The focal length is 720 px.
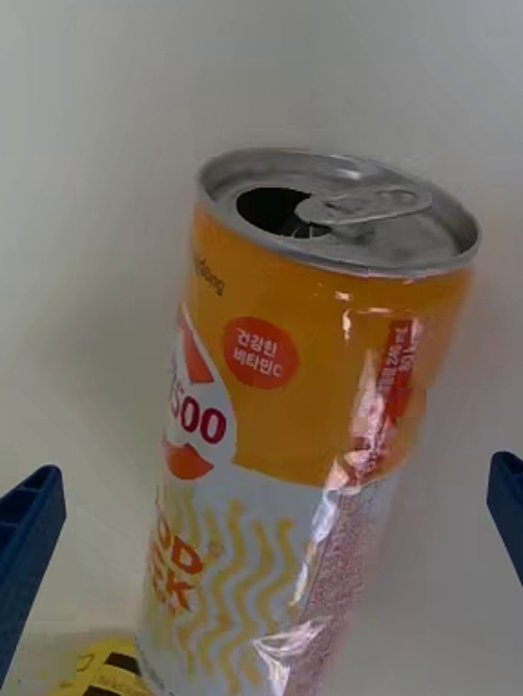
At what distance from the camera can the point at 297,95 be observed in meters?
0.148

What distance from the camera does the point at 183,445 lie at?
14.0 centimetres

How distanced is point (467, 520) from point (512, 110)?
10.4 centimetres

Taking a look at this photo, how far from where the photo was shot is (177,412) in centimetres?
13.9

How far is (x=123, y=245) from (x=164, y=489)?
0.218ft

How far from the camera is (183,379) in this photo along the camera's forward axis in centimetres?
13.4

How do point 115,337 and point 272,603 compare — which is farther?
point 115,337

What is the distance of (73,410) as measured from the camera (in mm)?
221

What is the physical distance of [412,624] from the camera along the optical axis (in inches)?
8.29

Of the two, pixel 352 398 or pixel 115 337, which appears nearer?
pixel 352 398

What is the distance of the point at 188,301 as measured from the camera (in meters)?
0.129

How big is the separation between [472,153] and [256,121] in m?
0.048

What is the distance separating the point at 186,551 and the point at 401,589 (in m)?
0.082

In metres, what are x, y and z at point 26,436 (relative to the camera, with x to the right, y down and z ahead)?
(-0.075, 0.028, 0.235)

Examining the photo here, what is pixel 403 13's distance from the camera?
13.3cm

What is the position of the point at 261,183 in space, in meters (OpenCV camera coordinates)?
(0.000, -0.033, 0.141)

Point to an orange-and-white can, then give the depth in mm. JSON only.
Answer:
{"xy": [297, 440], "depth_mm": 127}
